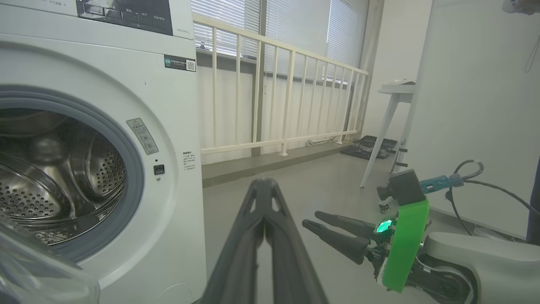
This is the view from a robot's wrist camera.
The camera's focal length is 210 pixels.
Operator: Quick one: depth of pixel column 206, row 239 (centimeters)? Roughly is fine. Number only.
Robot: 93
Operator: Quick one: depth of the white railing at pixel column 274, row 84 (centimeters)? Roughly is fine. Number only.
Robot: 154
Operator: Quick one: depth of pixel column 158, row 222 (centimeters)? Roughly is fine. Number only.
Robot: 49
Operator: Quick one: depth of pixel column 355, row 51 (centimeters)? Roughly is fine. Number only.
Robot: 210
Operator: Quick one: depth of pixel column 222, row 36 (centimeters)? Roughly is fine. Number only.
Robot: 128
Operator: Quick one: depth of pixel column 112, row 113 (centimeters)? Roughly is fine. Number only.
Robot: 38
